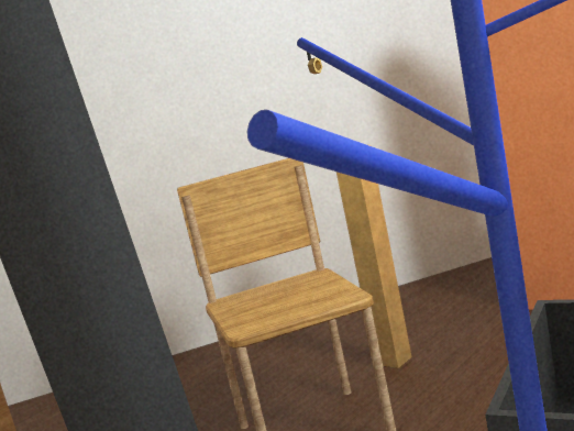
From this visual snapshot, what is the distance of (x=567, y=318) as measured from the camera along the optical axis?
2.737 ft

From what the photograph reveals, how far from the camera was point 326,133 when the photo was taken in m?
0.237

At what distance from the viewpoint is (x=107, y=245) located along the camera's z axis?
13.34 inches

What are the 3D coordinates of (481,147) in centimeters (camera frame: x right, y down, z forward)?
(9.0, -3.1, 34.6)

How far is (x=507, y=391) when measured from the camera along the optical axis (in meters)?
0.667

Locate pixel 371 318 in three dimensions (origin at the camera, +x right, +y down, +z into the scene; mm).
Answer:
(239, 295, 2092)

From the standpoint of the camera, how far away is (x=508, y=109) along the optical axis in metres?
2.728

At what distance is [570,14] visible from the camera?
2.498 metres

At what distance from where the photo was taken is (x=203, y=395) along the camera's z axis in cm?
276.8

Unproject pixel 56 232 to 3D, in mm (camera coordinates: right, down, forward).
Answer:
(-105, 8, 325)

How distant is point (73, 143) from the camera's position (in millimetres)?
329

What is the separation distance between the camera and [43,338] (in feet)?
1.113
